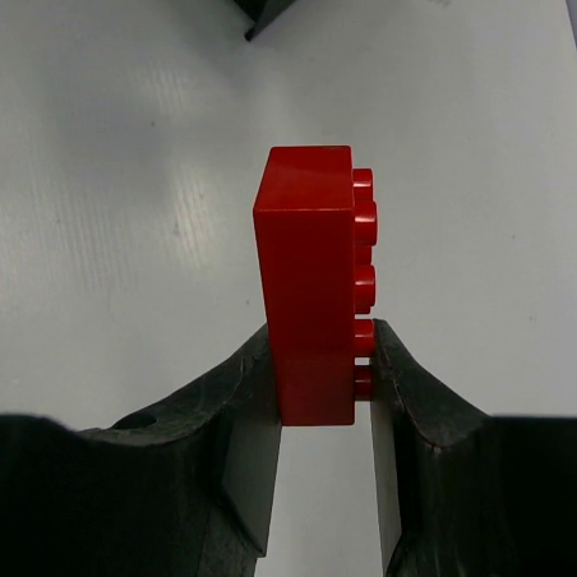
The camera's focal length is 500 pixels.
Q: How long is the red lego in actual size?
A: I'd put the red lego at 0.069 metres.
